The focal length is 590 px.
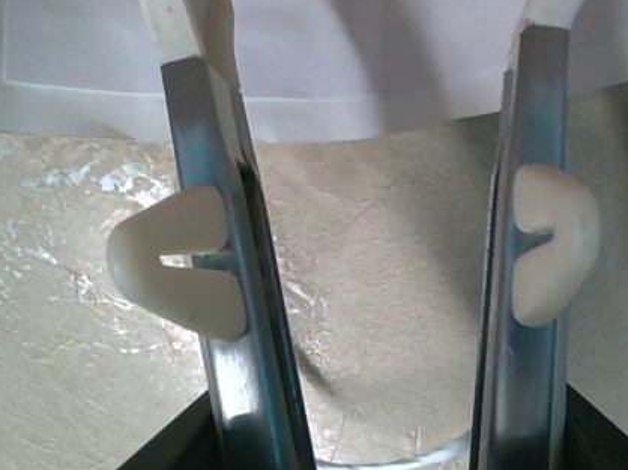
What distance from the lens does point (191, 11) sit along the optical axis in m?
0.091

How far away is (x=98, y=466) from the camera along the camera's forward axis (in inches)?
7.37

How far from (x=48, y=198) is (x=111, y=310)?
3.7cm

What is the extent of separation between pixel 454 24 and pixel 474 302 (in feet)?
0.247

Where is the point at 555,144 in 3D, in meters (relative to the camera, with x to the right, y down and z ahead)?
(0.033, -0.012, 0.077)

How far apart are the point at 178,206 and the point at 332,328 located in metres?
0.098

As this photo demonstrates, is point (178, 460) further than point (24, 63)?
No

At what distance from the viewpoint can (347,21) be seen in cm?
15.4

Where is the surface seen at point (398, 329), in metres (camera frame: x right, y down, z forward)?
(0.024, 0.026, 0.165)

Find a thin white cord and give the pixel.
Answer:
[395, 466]

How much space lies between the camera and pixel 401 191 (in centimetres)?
16.0

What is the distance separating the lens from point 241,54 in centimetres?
15.9

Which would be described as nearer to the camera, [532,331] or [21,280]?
[532,331]

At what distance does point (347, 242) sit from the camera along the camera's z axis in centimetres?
16.5

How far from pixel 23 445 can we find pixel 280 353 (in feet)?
0.475

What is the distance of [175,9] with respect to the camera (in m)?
0.090

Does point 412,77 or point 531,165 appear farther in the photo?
point 412,77

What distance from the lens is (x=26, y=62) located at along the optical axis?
171mm
